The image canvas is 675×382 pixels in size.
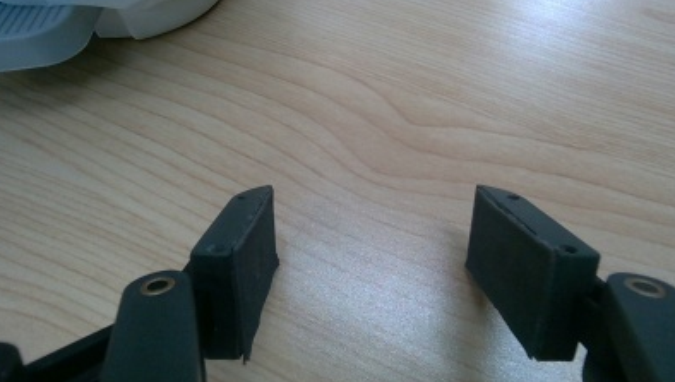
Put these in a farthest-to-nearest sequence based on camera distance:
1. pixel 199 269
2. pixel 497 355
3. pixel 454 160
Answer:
pixel 454 160, pixel 497 355, pixel 199 269

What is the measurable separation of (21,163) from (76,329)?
0.221ft

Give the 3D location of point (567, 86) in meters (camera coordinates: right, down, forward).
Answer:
(0.091, -0.041, 0.145)

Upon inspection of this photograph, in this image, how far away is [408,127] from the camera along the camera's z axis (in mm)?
136

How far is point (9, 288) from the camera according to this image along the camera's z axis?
108mm

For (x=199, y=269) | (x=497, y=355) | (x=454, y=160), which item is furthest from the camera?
(x=454, y=160)

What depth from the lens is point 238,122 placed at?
13.9 cm

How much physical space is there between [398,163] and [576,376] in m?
0.077

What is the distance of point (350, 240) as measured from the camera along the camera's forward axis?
114 mm

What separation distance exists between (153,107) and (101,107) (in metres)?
0.020

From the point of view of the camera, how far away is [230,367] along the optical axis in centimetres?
9.7

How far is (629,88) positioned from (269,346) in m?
0.162

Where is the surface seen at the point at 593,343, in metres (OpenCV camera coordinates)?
(0.044, 0.026, 0.063)

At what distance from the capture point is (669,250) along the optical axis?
0.364 ft

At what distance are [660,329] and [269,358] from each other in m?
0.082

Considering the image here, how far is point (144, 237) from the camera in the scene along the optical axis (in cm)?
11.6

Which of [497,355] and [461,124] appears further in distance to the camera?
[461,124]

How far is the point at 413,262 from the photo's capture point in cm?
11.0

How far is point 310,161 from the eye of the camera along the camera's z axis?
0.129 m

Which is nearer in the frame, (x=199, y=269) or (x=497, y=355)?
(x=199, y=269)

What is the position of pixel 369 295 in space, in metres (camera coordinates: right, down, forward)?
(0.009, 0.030, 0.106)

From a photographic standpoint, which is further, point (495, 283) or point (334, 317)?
point (334, 317)

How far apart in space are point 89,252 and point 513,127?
0.148 meters
